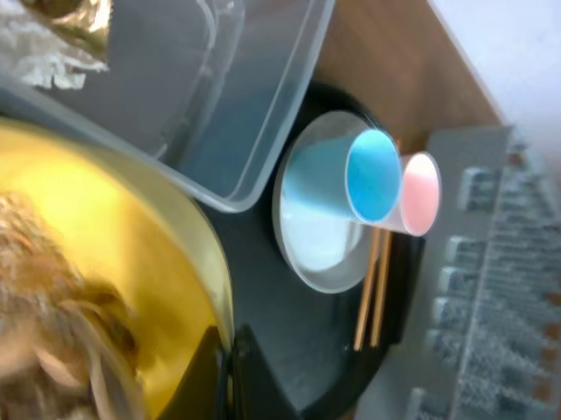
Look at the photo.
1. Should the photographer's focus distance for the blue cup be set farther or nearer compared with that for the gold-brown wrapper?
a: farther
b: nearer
a: farther
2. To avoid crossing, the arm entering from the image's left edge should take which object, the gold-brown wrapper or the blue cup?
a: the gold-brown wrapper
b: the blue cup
a: the gold-brown wrapper
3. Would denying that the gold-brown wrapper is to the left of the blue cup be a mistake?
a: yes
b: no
a: yes
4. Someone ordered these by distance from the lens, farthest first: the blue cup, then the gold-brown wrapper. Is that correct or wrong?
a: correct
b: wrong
a: correct
